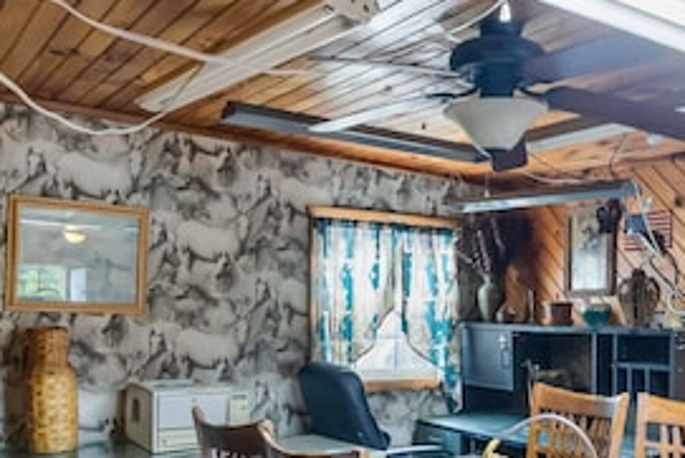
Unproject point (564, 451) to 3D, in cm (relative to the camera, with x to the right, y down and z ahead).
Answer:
(82, 81, 274)

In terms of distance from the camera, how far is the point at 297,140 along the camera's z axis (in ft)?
13.6

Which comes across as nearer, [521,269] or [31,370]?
[31,370]

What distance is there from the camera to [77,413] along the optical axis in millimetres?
3448

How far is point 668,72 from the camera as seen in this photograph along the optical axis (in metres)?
2.69

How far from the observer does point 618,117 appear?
7.43 feet

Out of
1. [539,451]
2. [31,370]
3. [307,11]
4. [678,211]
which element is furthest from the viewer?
[678,211]

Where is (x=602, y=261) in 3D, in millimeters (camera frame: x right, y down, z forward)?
(1522, 195, 4445)

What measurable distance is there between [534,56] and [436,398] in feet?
9.93

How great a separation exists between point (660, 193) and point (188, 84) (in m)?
2.57

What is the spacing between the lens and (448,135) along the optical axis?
4002 mm

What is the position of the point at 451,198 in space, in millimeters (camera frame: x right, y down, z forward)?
(684, -177, 4839)

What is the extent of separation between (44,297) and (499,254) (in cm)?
278

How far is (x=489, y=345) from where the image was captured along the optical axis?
4667 millimetres

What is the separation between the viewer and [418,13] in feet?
7.63

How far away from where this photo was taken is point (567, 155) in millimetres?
4230

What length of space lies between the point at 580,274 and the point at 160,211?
242 centimetres

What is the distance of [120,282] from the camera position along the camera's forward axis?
12.1 feet

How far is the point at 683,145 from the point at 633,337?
103cm

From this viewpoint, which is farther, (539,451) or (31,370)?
(31,370)

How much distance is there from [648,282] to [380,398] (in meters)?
1.63

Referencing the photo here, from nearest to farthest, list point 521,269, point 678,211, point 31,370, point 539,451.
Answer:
1. point 539,451
2. point 31,370
3. point 678,211
4. point 521,269

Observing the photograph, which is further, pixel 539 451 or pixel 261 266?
pixel 261 266
